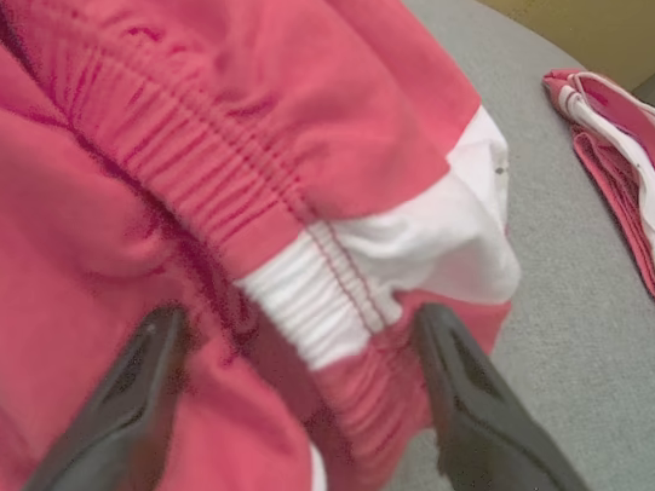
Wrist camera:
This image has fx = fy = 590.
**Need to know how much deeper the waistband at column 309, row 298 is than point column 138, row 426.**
Along the optical axis, the waistband at column 309, row 298 lies beyond point column 138, row 426 by 2 cm.

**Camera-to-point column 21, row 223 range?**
From where the picture was taken, point column 21, row 223 is about 9 cm away.

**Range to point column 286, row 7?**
From where the picture was taken, point column 286, row 7 is about 11 cm away.

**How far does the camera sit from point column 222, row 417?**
The depth of point column 222, row 417 is 10 cm.

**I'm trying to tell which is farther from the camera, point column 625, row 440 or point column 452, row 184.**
Given point column 625, row 440 and point column 452, row 184, the farther one from the lens is point column 625, row 440.

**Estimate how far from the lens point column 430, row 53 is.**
Relative to the camera, point column 430, row 53 sits at a depth of 17 cm.

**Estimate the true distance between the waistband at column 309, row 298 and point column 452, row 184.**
A string stretched from the waistband at column 309, row 298 to point column 452, row 184 would measure 4 cm.

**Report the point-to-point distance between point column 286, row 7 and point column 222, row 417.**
The straight-line distance between point column 286, row 7 and point column 222, row 417 is 7 cm.

